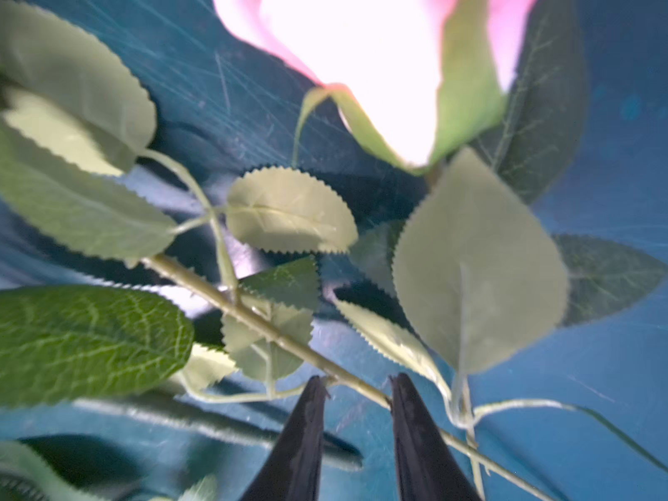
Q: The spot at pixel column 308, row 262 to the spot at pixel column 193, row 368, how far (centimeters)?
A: 6.3 cm
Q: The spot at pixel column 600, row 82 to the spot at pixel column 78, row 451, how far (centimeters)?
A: 24.2 cm
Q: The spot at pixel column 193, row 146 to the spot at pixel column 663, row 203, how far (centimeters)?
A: 17.8 cm
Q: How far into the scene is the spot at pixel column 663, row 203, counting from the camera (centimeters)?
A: 10.4 cm
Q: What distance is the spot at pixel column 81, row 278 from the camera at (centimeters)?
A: 10.0 cm
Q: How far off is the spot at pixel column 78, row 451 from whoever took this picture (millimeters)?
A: 131 mm
